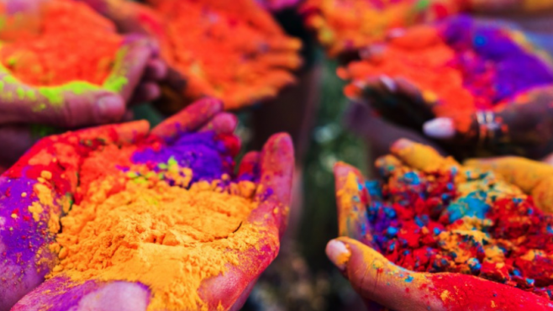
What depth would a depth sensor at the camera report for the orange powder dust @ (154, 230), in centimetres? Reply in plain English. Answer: The camera's distance to the orange powder dust @ (154, 230) comes out to 27.4 cm.
